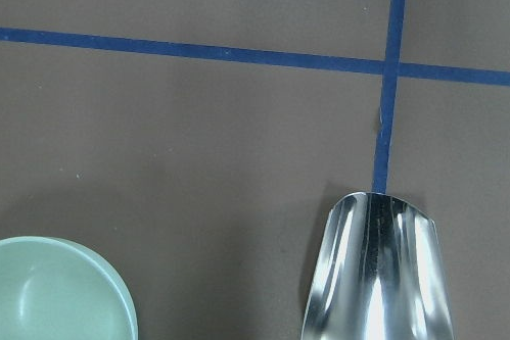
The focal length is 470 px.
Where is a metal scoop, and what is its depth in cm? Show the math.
Pixel: (377, 294)
Endpoints: (312, 283), (444, 283)
Size in pixels = 444 − 312 = 132 px
Physical size ≈ 8.9 cm
Distance from the camera = focal length × physical size / size in pixels = 470 × 8.9 / 132 = 31.7 cm
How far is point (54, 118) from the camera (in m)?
0.356
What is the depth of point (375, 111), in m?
0.338
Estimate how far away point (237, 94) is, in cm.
34.6
